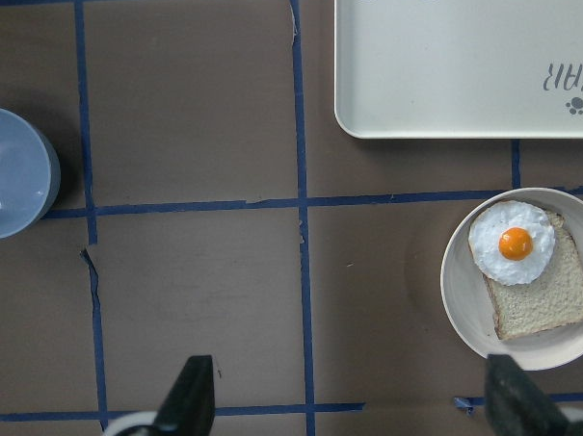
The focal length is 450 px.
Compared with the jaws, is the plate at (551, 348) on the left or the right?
To line up with the plate at (551, 348), the gripper must shift right.

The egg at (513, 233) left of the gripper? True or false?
false

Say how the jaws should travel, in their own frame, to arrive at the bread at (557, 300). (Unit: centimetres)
Using the gripper's own axes, the move from the fingertips to the bread at (557, 300) is 25 cm to the right, 8 cm down and 32 cm forward.

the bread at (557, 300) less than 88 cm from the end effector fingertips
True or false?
true

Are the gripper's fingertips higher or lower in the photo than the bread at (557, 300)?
In the photo, the gripper's fingertips appear lower than the bread at (557, 300).

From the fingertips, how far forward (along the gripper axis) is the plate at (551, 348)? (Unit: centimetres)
The plate at (551, 348) lies ahead of the gripper tips, along the gripper axis, by 32 cm.

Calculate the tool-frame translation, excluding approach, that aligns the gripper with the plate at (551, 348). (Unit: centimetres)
The sideways and vertical offset from the gripper's axis to the plate at (551, 348) is 25 cm to the right and 14 cm down.

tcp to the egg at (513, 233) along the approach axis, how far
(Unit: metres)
Only counting the approach direction, the egg at (513, 233) is forward of the fingertip plane by 0.31 m.

